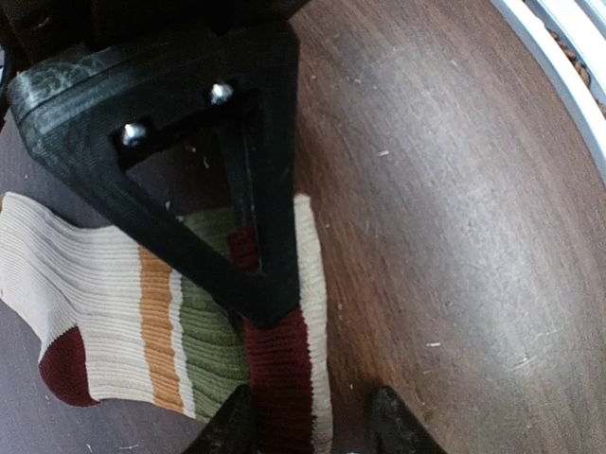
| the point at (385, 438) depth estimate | 8 cm |
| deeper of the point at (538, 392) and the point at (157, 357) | the point at (157, 357) |
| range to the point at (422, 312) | 10 cm |
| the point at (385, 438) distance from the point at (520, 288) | 6 cm |
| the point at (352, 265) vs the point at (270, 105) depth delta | 3 cm |
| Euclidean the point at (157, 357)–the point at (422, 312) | 10 cm |
